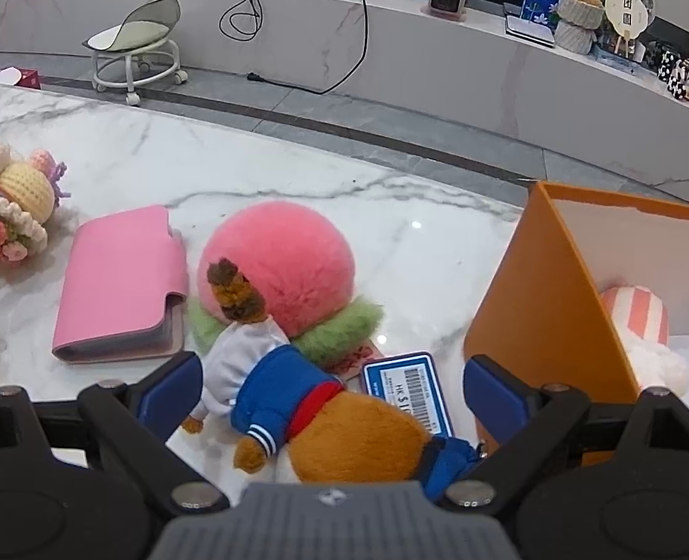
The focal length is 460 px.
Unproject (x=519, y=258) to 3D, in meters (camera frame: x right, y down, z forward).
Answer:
(0.079, -0.009, 0.202)

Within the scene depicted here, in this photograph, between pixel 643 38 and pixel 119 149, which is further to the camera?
pixel 643 38

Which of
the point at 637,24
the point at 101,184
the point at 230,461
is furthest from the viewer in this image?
the point at 637,24

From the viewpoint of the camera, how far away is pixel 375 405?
0.181m

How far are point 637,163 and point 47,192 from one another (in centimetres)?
148.5

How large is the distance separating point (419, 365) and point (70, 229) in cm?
26.0

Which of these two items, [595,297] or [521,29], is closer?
[595,297]

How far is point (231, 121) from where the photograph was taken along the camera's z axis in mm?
1197

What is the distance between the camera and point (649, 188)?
4.039 feet

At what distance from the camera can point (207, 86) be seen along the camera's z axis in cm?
133.7

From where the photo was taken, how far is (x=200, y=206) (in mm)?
332

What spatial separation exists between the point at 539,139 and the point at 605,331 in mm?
1315

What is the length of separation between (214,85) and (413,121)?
631 mm

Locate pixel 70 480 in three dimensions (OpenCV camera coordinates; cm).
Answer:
(-3.9, 3.0, 5.5)

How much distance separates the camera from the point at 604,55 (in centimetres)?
111.2

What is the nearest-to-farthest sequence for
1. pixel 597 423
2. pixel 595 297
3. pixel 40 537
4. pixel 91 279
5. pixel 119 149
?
pixel 40 537 → pixel 597 423 → pixel 595 297 → pixel 91 279 → pixel 119 149

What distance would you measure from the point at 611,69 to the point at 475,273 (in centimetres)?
118.2

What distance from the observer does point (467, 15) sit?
46.79 inches

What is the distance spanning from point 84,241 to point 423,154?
102.8 cm

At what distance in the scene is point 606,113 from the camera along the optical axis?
3.753ft

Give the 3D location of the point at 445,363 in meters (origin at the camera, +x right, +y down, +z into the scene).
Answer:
(0.058, 0.048, 0.262)

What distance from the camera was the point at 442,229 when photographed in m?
0.341
